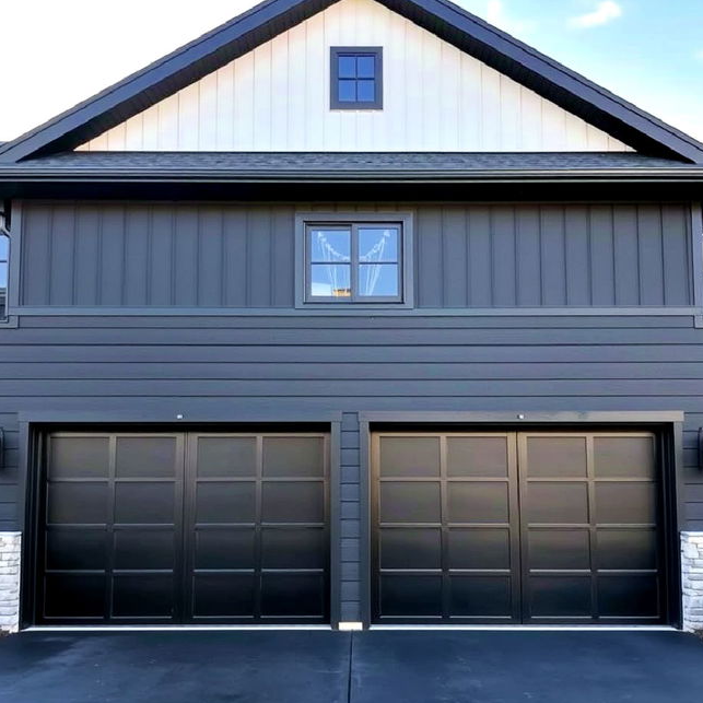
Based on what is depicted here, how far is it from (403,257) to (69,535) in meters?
4.16

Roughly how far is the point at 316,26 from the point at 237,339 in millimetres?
3523

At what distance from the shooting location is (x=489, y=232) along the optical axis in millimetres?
6342

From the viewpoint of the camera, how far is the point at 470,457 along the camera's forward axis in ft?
20.5

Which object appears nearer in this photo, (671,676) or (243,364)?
(671,676)

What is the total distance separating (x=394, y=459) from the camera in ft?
20.5

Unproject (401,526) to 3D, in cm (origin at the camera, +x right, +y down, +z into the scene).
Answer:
(48, 167, 616)

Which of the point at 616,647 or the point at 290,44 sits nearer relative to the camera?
the point at 616,647

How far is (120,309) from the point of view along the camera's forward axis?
20.5 feet

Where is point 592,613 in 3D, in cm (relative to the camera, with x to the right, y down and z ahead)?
(227, 248, 606)

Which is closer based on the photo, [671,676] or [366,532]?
[671,676]

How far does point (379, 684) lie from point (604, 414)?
3215 mm

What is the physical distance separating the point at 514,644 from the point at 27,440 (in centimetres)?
477

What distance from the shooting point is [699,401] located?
612 centimetres

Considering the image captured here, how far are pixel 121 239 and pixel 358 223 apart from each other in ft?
7.54

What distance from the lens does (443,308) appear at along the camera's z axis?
623cm

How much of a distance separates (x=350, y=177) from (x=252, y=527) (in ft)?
11.2

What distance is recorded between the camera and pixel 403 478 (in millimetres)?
6220

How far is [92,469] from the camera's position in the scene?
6253mm

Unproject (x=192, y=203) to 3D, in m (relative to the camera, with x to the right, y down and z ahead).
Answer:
(-1.54, -1.44, 6.37)

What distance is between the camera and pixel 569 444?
20.6ft
